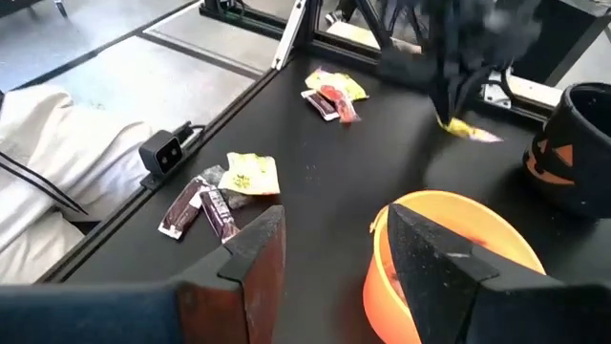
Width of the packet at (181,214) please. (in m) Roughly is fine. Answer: 0.03 m.
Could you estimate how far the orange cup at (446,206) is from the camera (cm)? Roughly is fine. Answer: 32 cm.
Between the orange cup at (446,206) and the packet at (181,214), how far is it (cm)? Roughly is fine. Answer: 30 cm.
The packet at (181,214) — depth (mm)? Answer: 378 mm.
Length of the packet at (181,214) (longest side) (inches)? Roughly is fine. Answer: 3 in.
